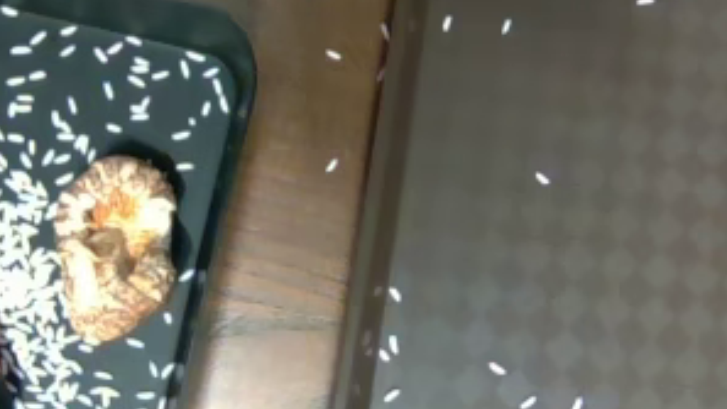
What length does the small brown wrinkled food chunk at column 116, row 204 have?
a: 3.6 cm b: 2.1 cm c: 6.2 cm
c
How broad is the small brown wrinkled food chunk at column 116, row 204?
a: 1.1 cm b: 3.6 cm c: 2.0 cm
b
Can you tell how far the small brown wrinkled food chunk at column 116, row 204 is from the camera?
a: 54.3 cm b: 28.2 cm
b
